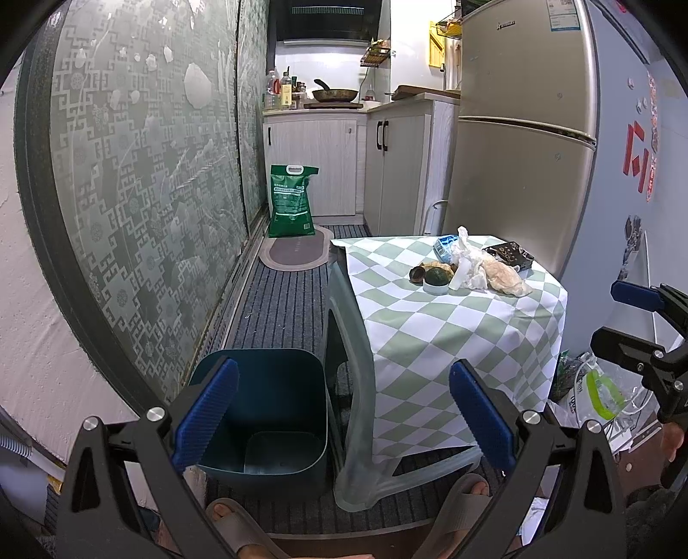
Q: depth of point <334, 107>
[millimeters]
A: 1279 millimeters
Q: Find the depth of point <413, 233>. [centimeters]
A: 77.2 centimeters
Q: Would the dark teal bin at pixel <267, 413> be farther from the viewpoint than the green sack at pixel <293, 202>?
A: no
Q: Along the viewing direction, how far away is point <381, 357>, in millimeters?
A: 215 millimeters
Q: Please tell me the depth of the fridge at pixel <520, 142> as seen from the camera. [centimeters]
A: 33.0 centimeters
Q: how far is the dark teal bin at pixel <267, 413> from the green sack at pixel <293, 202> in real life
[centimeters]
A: 118.9 centimeters
